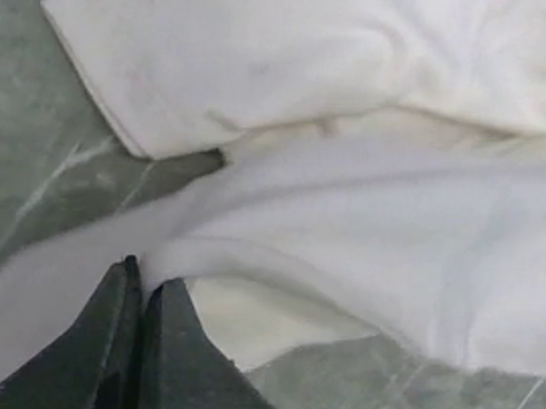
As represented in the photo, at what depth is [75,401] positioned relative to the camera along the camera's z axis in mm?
83

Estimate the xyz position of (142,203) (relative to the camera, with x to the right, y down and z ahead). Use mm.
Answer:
(-52, 0, 310)

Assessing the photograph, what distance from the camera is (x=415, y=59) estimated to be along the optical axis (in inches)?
12.63

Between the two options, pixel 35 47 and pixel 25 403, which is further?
pixel 35 47

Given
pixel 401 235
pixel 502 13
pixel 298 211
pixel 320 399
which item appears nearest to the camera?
pixel 298 211

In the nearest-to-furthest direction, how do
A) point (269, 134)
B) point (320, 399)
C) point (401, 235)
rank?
point (401, 235)
point (269, 134)
point (320, 399)

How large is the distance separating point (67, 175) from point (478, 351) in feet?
0.599

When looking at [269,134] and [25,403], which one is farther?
[269,134]

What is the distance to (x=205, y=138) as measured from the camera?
30.2 cm

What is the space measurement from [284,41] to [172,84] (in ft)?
0.149

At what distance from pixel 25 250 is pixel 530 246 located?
0.199 m

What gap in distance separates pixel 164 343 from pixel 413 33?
243 millimetres

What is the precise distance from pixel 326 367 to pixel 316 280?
0.127m

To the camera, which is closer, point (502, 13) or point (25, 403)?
point (25, 403)

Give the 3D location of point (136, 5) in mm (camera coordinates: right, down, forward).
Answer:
(-50, -73, 284)

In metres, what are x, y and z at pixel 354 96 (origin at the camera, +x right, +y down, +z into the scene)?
(0.031, -0.042, 0.315)

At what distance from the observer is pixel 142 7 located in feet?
0.935

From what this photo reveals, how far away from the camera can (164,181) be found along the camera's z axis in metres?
0.314

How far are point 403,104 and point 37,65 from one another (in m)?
0.147

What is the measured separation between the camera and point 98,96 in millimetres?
287

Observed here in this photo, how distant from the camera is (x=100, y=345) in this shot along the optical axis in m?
0.101

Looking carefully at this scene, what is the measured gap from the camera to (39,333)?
265mm

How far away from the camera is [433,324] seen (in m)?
0.306
